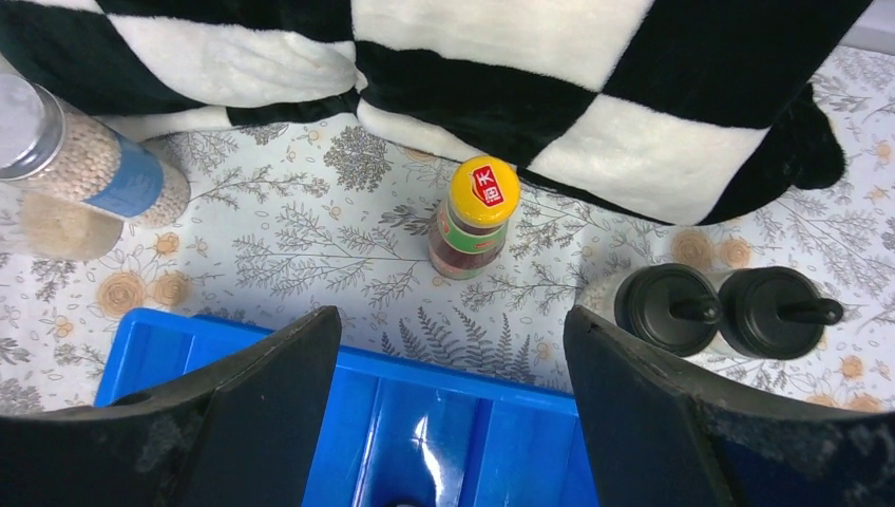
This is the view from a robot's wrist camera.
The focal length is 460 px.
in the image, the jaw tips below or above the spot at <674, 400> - above
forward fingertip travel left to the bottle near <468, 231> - 80 mm
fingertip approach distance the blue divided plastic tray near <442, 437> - 46 mm
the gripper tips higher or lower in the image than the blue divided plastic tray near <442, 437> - higher
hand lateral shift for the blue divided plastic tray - left by 7 mm
